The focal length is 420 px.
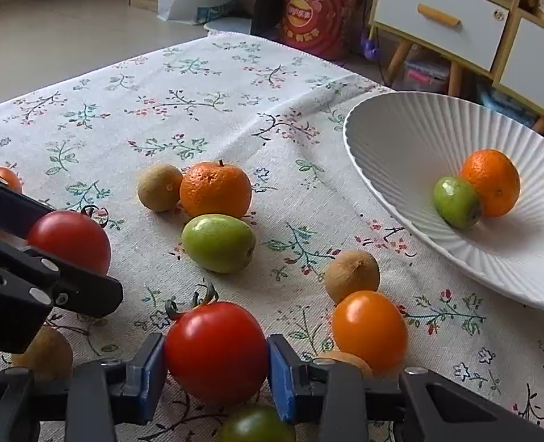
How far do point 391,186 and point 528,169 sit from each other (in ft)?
0.477

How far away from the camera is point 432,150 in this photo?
0.947 ft

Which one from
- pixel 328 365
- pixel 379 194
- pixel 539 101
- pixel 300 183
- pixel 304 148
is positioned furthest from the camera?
pixel 539 101

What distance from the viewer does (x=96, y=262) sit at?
164 millimetres

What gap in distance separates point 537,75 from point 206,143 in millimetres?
999

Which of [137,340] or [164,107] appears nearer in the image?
[137,340]

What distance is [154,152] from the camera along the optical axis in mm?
271

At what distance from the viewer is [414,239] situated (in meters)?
0.239

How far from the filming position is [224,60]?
40.3 centimetres

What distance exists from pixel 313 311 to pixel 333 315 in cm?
1.7

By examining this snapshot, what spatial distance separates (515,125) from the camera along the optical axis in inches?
11.92

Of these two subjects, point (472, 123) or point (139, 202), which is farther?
point (472, 123)

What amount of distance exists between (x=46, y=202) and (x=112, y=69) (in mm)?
196

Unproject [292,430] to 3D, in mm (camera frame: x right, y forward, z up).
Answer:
(8, 131, -71)

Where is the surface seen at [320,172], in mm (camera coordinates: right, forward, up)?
(32, 276, 32)

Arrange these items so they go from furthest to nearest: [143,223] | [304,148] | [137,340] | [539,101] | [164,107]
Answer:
[539,101] > [164,107] > [304,148] > [143,223] > [137,340]

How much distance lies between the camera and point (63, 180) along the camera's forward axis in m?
0.236

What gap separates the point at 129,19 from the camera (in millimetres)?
1505

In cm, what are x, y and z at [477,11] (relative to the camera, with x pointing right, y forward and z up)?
(54.3, 90.1, 53.8)

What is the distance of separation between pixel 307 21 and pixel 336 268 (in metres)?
1.266

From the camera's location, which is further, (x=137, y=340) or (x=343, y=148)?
(x=343, y=148)

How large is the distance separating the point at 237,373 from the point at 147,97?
10.64 inches

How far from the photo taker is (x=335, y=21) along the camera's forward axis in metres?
1.258
